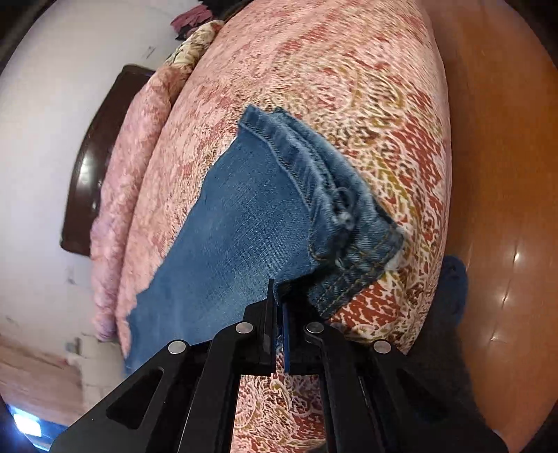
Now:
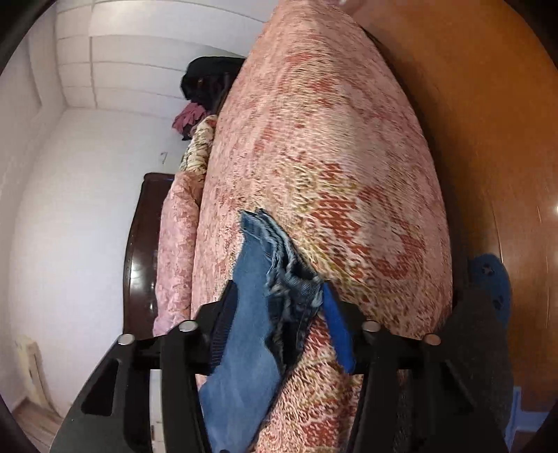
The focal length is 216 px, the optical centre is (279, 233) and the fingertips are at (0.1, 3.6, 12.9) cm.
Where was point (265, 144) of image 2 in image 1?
[304, 44]
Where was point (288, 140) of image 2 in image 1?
[361, 45]
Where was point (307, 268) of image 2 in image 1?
[375, 202]
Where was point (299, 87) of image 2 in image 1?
[384, 8]
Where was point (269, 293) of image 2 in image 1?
[335, 221]
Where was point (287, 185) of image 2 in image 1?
[353, 88]
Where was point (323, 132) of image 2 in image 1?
[415, 59]
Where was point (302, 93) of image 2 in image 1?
[389, 15]
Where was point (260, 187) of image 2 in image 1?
[283, 86]
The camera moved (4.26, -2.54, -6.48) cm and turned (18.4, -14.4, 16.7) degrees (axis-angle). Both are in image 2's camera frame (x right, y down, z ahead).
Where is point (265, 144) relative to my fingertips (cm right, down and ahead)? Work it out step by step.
Same point in image 1: (304, 44)
Lens distortion: too large to triangulate
Depth ≈ 26.0 cm
Right of the camera ≈ -1.8 cm
Down from the camera ≈ -11.5 cm
From the fingertips = (right, down, depth) − fingertips = (-1.8, -11.5, 26.0) − (0.1, 3.6, 12.9) = (-1.9, -15.1, 13.1) cm
Between the fingers? no
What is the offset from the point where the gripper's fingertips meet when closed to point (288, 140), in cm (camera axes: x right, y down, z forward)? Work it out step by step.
Same point in image 1: (361, 45)
Lens distortion: large, but it mostly cancels out here
Corrected for the turn = (361, 45) rotated by (-18.4, 14.4, -16.7) degrees = (360, 112)
Disparity in x = 360 − 288 = 72 px
Pixels from centre = 360 − 279 = 81 px
Depth = (focal length × move right − pixels from centre × move ahead) ÷ disparity = (216 × 4.26 − 81 × (-6.48)) ÷ 72 = (920.16 − (-524.88)) ÷ 72 = 1445.04 ÷ 72 = 20.1 cm
Right of the camera ≈ 0.9 cm
Down from the camera ≈ -9.3 cm
From the fingertips = (right, down, depth) − fingertips = (0.9, -9.3, 20.1) − (0.1, 3.6, 12.9) = (0.8, -12.9, 7.2) cm
Between the fingers? no
